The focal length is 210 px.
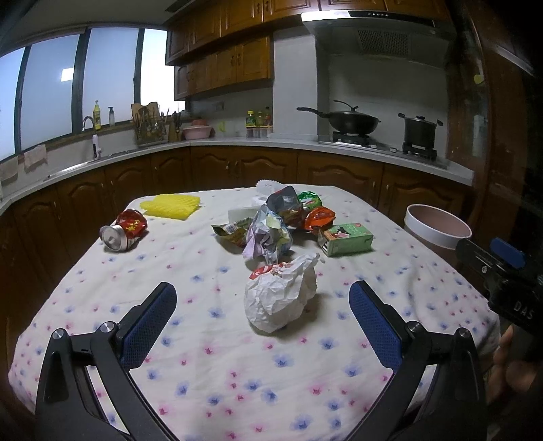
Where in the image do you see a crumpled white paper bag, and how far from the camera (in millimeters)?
[280,297], 183 millimeters

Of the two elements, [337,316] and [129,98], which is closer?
[337,316]

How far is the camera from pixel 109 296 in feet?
0.713

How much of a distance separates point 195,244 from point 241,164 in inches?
40.73

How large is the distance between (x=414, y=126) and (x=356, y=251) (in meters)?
1.045

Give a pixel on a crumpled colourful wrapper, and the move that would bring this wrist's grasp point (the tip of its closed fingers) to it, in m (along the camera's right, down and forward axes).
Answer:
[268,236], offset (0.010, -0.017, 0.157)

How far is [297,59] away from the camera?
3.568 ft

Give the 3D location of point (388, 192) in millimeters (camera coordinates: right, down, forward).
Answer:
(605, -148, 865)

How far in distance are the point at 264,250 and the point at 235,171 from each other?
44.43 inches

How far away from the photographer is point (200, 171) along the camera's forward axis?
1525mm

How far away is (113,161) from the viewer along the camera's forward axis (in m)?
1.051

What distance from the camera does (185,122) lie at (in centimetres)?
179.5

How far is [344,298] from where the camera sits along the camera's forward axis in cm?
23.2

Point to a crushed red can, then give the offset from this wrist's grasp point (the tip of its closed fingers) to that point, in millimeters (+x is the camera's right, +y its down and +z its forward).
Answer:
[124, 230], offset (-240, -22, 181)

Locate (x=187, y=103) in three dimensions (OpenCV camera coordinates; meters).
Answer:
(-0.867, -1.391, 2.055)

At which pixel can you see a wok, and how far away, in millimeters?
[353, 122], 1026 millimeters

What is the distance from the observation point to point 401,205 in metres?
0.847

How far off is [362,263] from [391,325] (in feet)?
0.826

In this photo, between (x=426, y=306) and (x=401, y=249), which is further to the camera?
(x=401, y=249)

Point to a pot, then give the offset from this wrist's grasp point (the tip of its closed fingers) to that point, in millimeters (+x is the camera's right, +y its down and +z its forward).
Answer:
(420, 131), offset (875, -542, 693)

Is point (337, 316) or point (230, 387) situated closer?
point (230, 387)

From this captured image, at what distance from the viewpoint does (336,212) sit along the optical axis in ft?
1.558

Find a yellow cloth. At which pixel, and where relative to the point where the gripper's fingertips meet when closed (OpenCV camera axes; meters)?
(171, 205), offset (-0.216, -0.077, 0.342)
